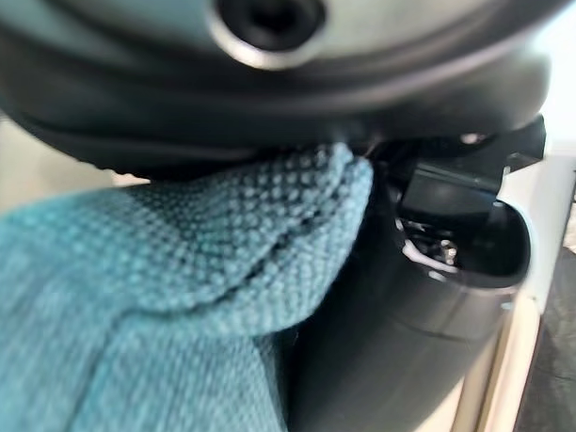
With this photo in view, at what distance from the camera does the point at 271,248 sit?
6.1 centimetres

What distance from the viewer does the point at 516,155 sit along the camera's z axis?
0.067 meters

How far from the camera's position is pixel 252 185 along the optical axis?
6.1 centimetres

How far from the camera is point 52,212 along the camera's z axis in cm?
6.5

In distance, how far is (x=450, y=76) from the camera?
0.159ft

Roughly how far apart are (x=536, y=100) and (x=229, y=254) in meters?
0.067

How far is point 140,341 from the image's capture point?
0.065 m

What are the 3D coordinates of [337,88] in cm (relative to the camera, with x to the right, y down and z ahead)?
(0.9, -2.2, 5.1)

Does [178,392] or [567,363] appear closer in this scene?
[178,392]

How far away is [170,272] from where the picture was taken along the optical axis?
0.208 ft

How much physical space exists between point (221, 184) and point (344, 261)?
1.26 inches

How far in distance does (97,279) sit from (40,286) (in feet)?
0.038

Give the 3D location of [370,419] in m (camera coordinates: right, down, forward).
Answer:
(0.021, 0.053, 0.071)

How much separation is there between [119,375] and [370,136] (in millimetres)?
75

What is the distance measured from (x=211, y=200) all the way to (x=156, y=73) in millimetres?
25

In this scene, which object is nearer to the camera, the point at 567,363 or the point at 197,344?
the point at 197,344

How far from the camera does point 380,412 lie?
2.75 inches

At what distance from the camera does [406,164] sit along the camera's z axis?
63 mm

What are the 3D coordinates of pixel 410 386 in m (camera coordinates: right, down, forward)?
(0.029, 0.041, 0.066)

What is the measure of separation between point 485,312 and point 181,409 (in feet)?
0.237

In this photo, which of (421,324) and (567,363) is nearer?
(421,324)
